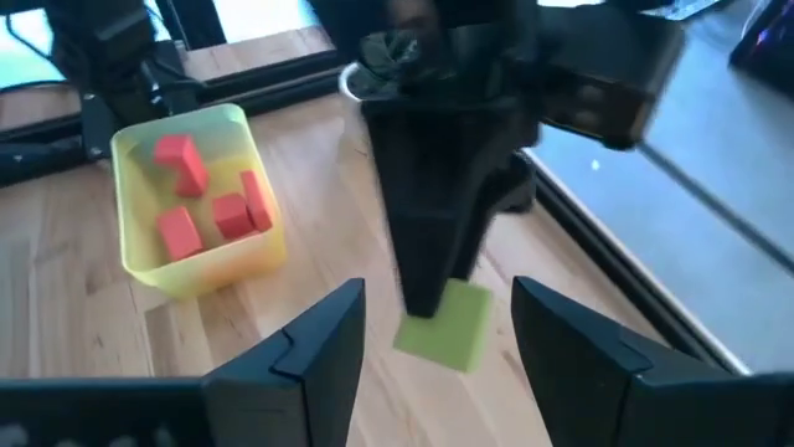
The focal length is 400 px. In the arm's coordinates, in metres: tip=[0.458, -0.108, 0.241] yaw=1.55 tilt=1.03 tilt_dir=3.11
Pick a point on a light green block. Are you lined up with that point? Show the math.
Light green block: at (442, 339)
Spot straight below the gripper: (429, 368)
Error right in the picture ~ 0.006 m
Error up in the picture ~ 0.010 m
Picture right, in the arm's axes = (cos(yaw), sin(yaw)) = (cos(1.55), sin(1.55)) = (0.021, 1.000)
Picture up, in the arm's axes = (-sin(yaw), cos(yaw)) = (-1.000, 0.021)
Move = error right * picture right + error up * picture up = 0.006 * (0.021, 1.000) + 0.010 * (-1.000, 0.021) = (-0.010, 0.006) m
Goal = tip + move = (0.458, -0.108) + (-0.010, 0.006) = (0.448, -0.102) m
Length of the move = sqrt((-0.010)**2 + 0.006**2) = 0.012 m
Lined up (within 0.02 m)? 0.012 < 0.02, so yes
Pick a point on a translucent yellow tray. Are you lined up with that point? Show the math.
Translucent yellow tray: at (227, 262)
Spot straight below the gripper: (429, 368)
Error right in the picture ~ -0.160 m
Error up in the picture ~ 0.138 m
Picture right, in the arm's axes = (cos(yaw), sin(yaw)) = (cos(1.55), sin(1.55)) = (0.021, 1.000)
Picture up, in the arm's axes = (-sin(yaw), cos(yaw)) = (-1.000, 0.021)
Move = error right * picture right + error up * picture up = -0.160 * (0.021, 1.000) + 0.138 * (-1.000, 0.021) = (-0.141, -0.157) m
Goal = tip + move = (0.458, -0.108) + (-0.141, -0.157) = (0.317, -0.265) m
Length of the move = sqrt((-0.141)**2 + (-0.157)**2) = 0.211 m
Lined up (within 0.02 m)? 0.211 >= 0.02, so no
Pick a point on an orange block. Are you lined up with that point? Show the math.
Orange block: at (180, 236)
Spot straight below the gripper: (429, 368)
Error right in the picture ~ -0.224 m
Error up in the picture ~ 0.180 m
Picture right, in the arm's axes = (cos(yaw), sin(yaw)) = (cos(1.55), sin(1.55)) = (0.021, 1.000)
Picture up, in the arm's axes = (-sin(yaw), cos(yaw)) = (-1.000, 0.021)
Move = error right * picture right + error up * picture up = -0.224 * (0.021, 1.000) + 0.180 * (-1.000, 0.021) = (-0.185, -0.220) m
Goal = tip + move = (0.458, -0.108) + (-0.185, -0.220) = (0.273, -0.328) m
Length of the move = sqrt((-0.185)**2 + (-0.220)**2) = 0.287 m
Lined up (within 0.02 m)? 0.287 >= 0.02, so no
